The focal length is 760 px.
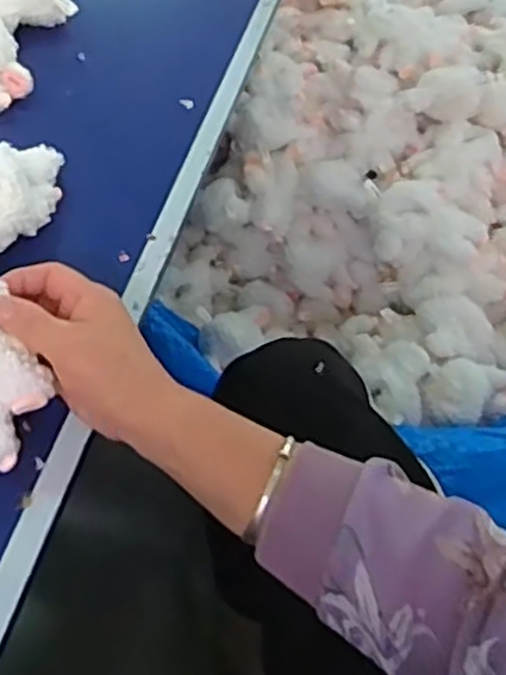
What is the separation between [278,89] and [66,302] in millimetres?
610

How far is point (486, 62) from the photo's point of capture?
105.4 cm

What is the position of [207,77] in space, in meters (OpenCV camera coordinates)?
(-0.044, -0.257, 0.719)

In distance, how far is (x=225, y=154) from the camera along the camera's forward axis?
39.66 inches

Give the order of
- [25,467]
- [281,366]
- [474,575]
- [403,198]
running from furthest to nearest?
[403,198]
[281,366]
[25,467]
[474,575]

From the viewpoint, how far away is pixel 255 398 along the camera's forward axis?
63.5 cm

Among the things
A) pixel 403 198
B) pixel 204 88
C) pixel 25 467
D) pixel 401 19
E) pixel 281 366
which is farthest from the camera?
pixel 401 19

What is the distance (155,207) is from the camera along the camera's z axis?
2.035 feet

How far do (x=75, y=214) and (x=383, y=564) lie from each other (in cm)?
34.5

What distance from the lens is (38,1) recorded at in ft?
2.297

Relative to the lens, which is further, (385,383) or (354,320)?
(354,320)

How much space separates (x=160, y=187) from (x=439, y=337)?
0.374 metres

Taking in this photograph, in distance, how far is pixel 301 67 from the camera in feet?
3.406

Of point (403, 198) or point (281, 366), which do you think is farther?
point (403, 198)

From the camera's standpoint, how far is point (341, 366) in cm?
66.2

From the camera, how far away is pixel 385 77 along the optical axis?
0.990 m

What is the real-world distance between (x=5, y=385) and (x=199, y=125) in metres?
0.327

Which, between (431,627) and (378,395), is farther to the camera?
(378,395)

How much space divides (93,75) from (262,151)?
30.4 cm

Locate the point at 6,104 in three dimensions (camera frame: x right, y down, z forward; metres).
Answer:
(-0.224, -0.211, 0.647)

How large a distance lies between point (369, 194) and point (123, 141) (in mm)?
347

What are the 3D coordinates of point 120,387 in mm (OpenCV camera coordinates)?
(-80, 28, 460)

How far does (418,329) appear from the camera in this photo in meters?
0.870
